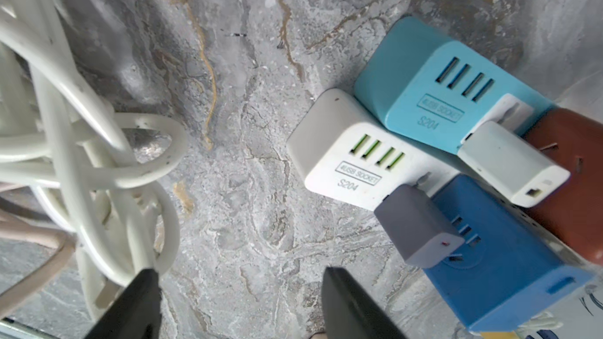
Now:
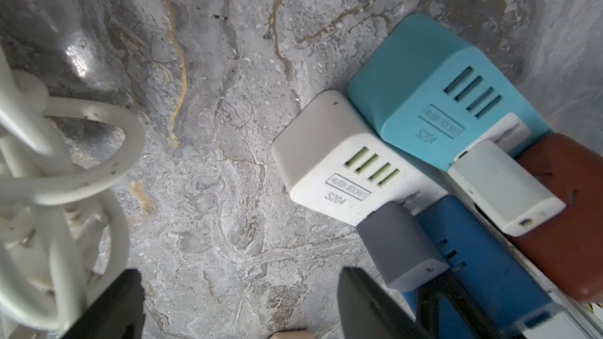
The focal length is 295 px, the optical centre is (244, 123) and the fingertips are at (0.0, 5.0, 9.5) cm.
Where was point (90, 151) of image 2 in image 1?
[140, 157]
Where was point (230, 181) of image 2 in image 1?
[259, 178]
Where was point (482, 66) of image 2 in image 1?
[467, 56]
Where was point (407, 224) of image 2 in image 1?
[421, 205]
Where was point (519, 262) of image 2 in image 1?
[531, 230]
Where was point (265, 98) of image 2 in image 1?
[284, 100]
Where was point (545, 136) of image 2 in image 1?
[549, 112]
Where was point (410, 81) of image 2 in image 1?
[405, 75]
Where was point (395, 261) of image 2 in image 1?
[410, 240]
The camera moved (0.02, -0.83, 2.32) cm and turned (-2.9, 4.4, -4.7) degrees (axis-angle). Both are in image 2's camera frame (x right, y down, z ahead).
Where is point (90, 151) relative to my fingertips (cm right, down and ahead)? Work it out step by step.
Match in image 1: (140, 157)
Lens distortion: small
Without the rotation = (140, 157) rotated by (2.9, -4.4, 4.7) degrees = (112, 133)
Disparity in x = 112 − 90 = 22 px
Pixels from centre = 112 − 244 = -132 px
Depth = (focal length × move right − pixels from centre × move ahead) / disparity = (295 × 0.02 − (-132) × 2.32) / 22 = (5.9 − (-306.24)) / 22 = 312.14 / 22 = 14.2 cm
Right of the camera = (x − centre x) × depth / focal length = (90 − 244) × 14.2 / 295 = -7.4 cm
Down from the camera = (y − centre y) × depth / focal length = (151 − 123) × 14.2 / 295 = 1.3 cm
From the fingertips = (right, down, depth) − fingertips = (-7.4, 1.3, 14.2) − (0.0, 5.0, 9.5) = (-7.4, -3.7, 4.7) cm
Between the fingers? no
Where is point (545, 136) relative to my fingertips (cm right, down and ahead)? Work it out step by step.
Match in image 1: (549, 112)
Lens distortion: small
Without the rotation = (549, 112) rotated by (2.9, -4.4, 4.7) degrees = (506, 121)
Disparity in x = 506 − 545 = -39 px
Pixels from centre = 506 − 244 = 262 px
Depth = (focal length × move right − pixels from centre × move ahead) / disparity = (295 × 0.02 − 262 × 2.32) / (-39) = (5.9 − 607.84) / (-39) = -601.94 / (-39) = 15.4 cm
Right of the camera = (x − centre x) × depth / focal length = (545 − 244) × 15.4 / 295 = 15.7 cm
Down from the camera = (y − centre y) × depth / focal length = (136 − 123) × 15.4 / 295 = 0.7 cm
From the fingertips = (right, down, depth) − fingertips = (15.7, 0.7, 15.4) − (0.0, 5.0, 9.5) = (15.7, -4.3, 5.9) cm
Between the fingers? no
